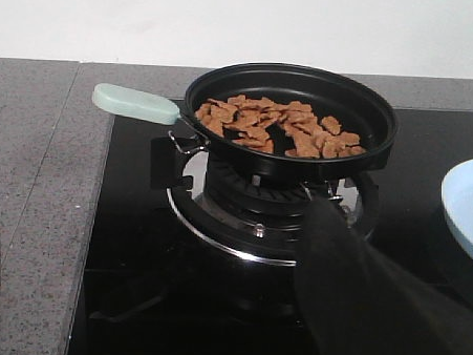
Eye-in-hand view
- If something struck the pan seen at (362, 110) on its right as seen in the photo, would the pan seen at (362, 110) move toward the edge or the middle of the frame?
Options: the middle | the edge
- the middle
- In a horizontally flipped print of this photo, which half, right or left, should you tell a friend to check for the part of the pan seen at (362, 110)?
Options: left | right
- left
